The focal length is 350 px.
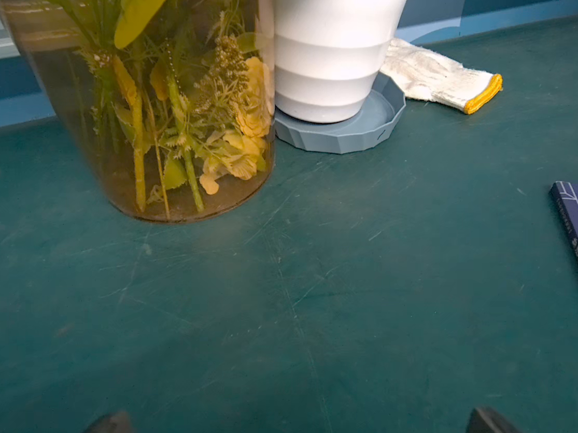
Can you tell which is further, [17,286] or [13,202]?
[13,202]

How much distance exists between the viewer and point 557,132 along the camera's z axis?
286 millimetres

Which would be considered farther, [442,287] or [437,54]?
[437,54]

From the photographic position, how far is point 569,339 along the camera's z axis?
0.590ft

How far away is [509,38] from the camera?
401mm

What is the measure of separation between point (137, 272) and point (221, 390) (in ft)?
0.288

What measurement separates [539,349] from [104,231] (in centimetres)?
26.6

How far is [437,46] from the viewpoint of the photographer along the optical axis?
406mm

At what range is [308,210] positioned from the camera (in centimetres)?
24.2

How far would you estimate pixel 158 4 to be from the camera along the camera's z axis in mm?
151

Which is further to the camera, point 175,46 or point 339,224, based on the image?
point 339,224

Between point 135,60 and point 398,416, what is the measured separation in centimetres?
19.9

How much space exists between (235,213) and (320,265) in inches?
2.76

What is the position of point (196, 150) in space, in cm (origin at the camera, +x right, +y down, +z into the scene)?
(-5.4, -3.6, 20.6)

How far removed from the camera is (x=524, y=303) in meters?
0.193

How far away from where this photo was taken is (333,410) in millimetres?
166

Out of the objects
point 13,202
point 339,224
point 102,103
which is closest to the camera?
point 102,103

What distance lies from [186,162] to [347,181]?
0.116m

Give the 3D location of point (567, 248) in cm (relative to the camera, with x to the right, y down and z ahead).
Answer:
(17.7, 1.9, 21.5)

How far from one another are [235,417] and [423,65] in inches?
13.16

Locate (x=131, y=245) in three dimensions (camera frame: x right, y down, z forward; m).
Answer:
(-0.101, 0.017, 0.230)

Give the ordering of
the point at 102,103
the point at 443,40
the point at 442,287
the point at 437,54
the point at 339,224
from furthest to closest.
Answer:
the point at 443,40 > the point at 437,54 > the point at 339,224 > the point at 442,287 > the point at 102,103

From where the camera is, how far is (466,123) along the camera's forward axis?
0.298m
